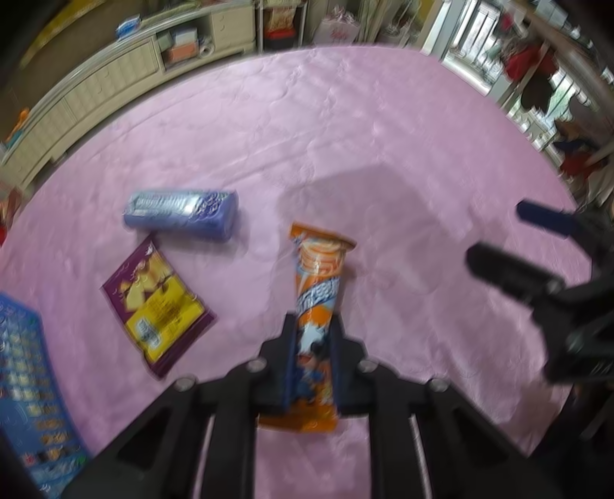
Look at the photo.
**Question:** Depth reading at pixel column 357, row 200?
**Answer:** 0.162 m.

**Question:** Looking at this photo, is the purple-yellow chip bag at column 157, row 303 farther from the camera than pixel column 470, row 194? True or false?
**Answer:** False.

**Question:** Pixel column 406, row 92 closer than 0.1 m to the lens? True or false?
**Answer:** False.

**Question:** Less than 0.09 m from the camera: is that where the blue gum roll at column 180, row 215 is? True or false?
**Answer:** False.

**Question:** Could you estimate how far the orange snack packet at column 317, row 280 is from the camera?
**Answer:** 0.115 m.

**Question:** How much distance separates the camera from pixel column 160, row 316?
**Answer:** 0.116 m.

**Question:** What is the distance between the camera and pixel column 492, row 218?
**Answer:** 0.174 m.

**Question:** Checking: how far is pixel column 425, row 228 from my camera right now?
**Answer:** 0.160 m.

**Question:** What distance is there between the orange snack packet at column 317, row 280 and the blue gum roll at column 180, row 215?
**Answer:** 0.090 m.

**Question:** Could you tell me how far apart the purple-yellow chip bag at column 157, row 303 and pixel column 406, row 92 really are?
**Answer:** 0.348 m.

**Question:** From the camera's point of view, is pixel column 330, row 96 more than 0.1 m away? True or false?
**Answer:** True.

